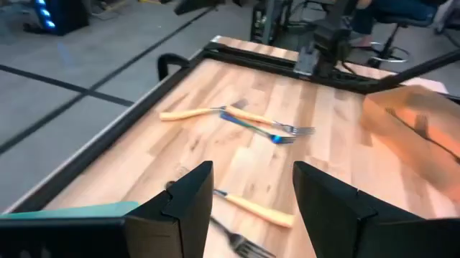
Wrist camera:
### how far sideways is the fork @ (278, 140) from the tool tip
3.3 in to the right, approximately.

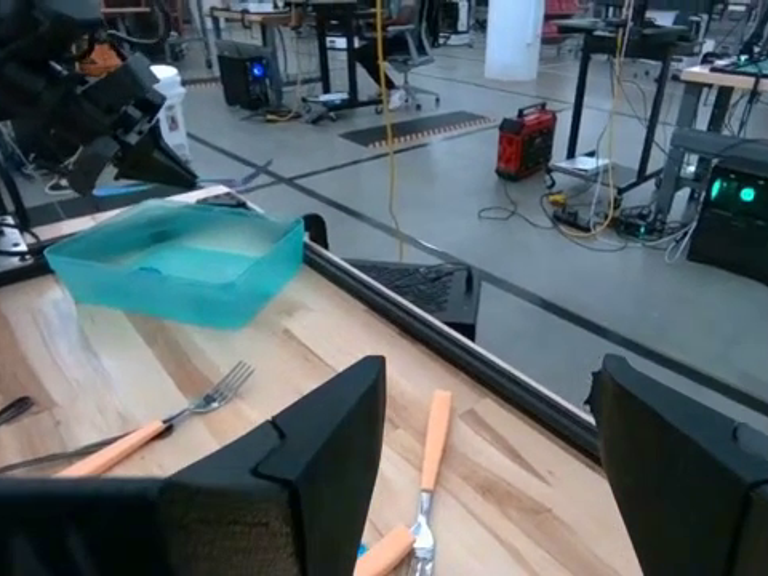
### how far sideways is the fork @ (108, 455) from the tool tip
11.1 in to the left, approximately.

